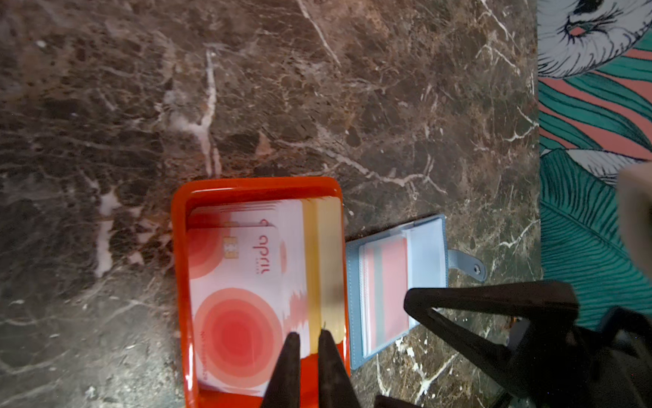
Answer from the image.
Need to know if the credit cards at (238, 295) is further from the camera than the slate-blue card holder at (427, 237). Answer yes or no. no
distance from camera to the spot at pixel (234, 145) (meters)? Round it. 0.16 m
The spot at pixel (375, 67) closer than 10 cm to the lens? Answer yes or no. no
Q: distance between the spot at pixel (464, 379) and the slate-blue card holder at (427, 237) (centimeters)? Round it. 22 cm
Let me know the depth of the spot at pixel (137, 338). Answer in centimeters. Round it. 13 cm
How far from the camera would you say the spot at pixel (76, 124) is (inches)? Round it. 4 in
